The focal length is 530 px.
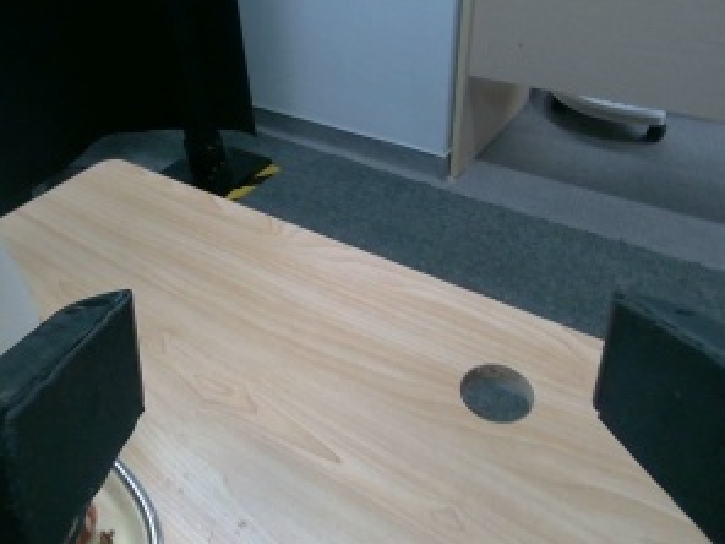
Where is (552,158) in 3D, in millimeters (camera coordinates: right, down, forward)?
(591, -357, 1716)

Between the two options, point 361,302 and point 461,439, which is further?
point 361,302

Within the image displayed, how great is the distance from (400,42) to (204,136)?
64.5 cm

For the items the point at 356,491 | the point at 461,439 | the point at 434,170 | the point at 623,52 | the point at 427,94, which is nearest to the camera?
the point at 356,491

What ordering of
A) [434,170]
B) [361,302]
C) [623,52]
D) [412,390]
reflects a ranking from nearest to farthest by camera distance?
[412,390], [361,302], [623,52], [434,170]

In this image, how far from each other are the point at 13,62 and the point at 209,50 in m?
0.522

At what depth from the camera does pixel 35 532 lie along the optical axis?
0.060m

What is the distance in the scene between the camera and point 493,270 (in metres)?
1.341

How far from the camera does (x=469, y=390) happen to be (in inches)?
15.01

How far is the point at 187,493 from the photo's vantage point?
0.327 metres

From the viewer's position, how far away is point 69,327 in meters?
0.076

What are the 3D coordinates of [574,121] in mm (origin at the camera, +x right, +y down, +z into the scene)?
(721, -516, 1881)

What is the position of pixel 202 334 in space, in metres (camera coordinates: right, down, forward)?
(-0.132, 0.051, 0.428)

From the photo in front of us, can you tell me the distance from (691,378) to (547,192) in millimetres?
1595

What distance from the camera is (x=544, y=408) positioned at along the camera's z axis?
1.210 feet

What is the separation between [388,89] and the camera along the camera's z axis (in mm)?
1594

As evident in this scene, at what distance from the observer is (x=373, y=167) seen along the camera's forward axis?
67.92 inches

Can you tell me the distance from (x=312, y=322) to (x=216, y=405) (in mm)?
102

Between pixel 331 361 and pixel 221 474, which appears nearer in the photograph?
pixel 221 474

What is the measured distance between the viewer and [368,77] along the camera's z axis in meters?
1.605

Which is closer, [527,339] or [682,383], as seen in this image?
[682,383]

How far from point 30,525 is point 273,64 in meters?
1.875

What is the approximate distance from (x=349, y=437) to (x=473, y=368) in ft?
0.348
